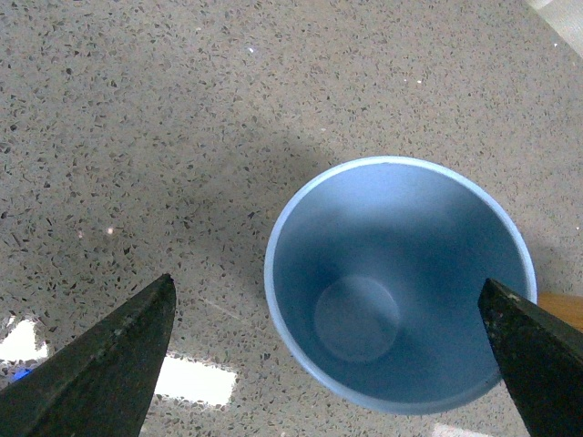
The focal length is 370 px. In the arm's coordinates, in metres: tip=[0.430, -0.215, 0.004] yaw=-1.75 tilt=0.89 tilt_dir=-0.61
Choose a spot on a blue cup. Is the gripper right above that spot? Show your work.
Blue cup: pixel (347, 290)
Going straight down, the gripper lands at: (218, 307)
Offset right in the image ≈ 0.053 m
Offset up in the image ≈ 0.009 m
Image right, in the arm's axes = (cos(yaw), sin(yaw)) = (cos(-1.75), sin(-1.75)) = (-0.178, -0.984)
Image up, in the arm's axes = (-sin(yaw), cos(yaw)) = (0.984, -0.178)
Move = offset right × image right + offset up × image up = 0.053 × (-0.178, -0.984) + 0.009 × (0.984, -0.178) = (-0.001, -0.054) m
Goal = tip + move = (0.430, -0.215) + (-0.001, -0.054) = (0.429, -0.269) m
Distance to move = √((-0.001)² + (-0.054)²) = 0.054 m
Lined up (within 0.02 m)? 0.054 ≥ 0.02, so no
